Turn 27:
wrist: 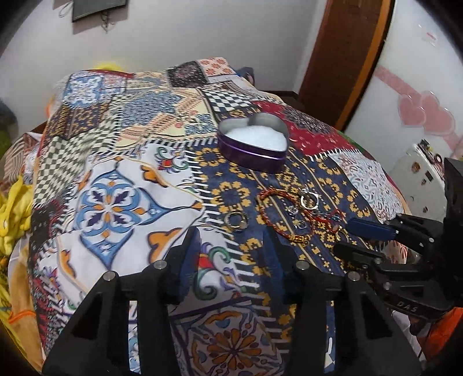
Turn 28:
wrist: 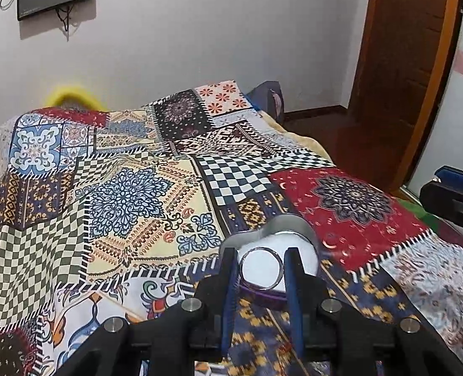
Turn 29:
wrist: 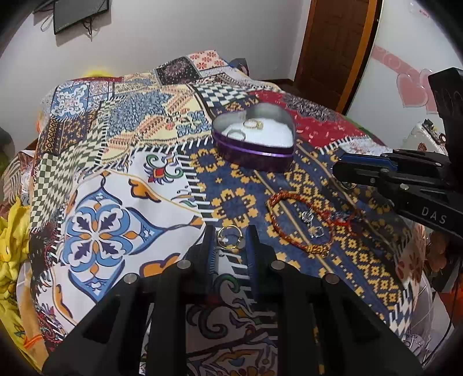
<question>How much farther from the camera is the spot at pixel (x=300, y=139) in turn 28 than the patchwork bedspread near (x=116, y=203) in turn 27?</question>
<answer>465 mm.</answer>
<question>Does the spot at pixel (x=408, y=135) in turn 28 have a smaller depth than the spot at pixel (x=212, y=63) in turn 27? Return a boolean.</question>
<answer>False</answer>
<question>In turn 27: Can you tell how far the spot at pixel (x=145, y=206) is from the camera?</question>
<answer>155 mm.</answer>
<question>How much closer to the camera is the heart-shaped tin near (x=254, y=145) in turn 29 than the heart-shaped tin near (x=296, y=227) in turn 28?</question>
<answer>95 mm.</answer>
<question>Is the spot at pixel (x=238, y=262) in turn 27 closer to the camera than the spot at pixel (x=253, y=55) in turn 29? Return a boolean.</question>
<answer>True</answer>
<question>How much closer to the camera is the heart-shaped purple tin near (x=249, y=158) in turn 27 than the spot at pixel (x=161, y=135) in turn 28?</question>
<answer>443 mm.</answer>
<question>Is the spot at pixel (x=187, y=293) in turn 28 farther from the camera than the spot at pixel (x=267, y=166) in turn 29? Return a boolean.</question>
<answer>True</answer>
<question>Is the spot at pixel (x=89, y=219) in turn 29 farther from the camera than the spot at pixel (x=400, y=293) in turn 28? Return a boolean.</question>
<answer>False</answer>
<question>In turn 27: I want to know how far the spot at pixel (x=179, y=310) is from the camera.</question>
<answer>93 mm.</answer>
